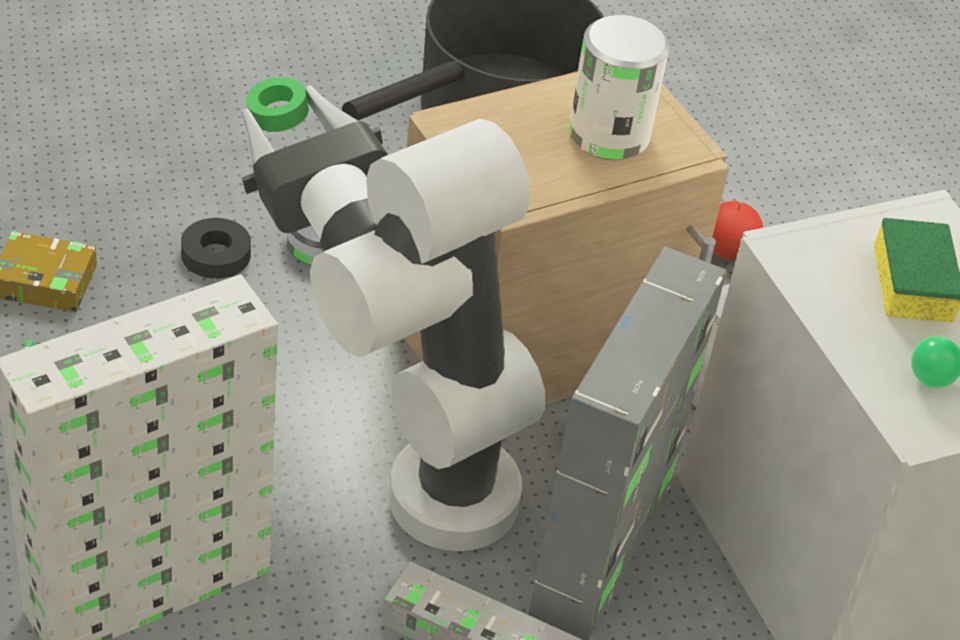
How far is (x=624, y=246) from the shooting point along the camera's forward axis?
170.1 centimetres

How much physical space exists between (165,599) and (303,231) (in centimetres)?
46.3

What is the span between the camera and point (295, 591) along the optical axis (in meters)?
1.631

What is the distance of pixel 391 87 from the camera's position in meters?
1.923

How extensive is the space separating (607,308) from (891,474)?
1.351 feet

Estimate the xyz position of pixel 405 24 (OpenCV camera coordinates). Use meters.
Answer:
(-0.088, -0.348, 2.227)

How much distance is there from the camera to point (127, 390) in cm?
138.2

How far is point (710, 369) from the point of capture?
1657 mm

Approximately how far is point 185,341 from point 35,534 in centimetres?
19.7

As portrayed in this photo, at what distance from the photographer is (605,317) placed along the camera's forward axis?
5.779 feet

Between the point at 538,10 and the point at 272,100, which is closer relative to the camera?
the point at 272,100

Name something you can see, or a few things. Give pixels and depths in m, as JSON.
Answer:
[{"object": "box", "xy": [142, 461], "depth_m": 1.445}]

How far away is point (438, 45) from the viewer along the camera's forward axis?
2.013m

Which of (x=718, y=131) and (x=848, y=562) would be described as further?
(x=718, y=131)

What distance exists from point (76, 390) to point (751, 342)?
1.840ft

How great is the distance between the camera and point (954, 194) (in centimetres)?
210.5

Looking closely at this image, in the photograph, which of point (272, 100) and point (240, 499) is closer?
point (240, 499)

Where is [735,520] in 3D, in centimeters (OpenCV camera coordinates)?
(22.6, 17.7, 167.1)
